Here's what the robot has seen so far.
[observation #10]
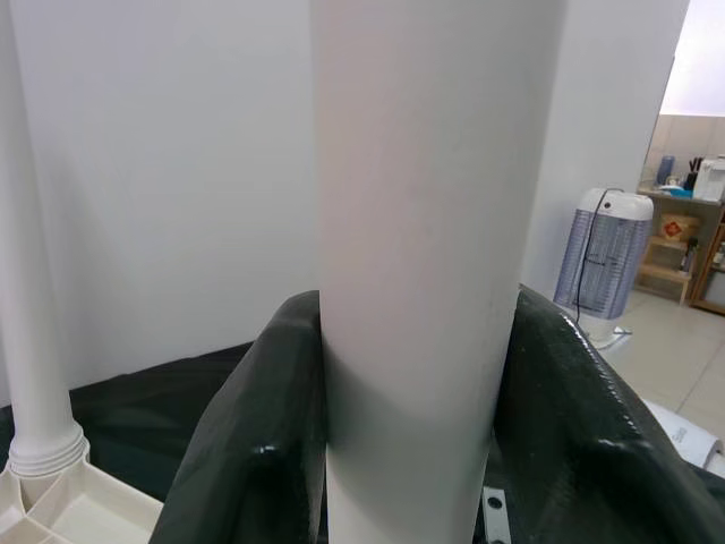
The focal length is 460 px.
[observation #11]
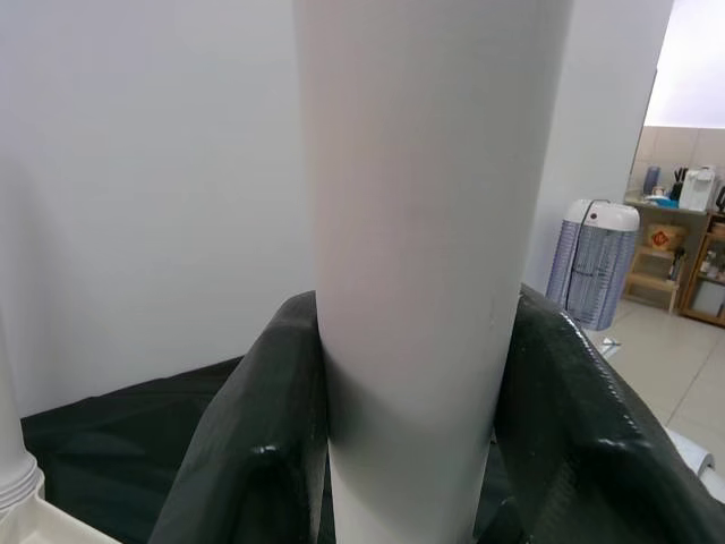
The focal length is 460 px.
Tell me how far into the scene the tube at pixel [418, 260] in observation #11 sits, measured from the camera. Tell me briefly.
Roughly 5.9 centimetres from the viewpoint.
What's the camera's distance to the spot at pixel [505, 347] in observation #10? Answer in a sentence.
It's about 7.3 centimetres away.
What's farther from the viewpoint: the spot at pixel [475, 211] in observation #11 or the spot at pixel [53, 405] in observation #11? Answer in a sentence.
The more distant is the spot at pixel [53, 405] in observation #11.
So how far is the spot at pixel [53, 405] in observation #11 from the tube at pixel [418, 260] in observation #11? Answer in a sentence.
I'd say 50.4 centimetres.
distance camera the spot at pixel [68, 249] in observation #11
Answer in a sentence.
I'd estimate 42.4 centimetres.
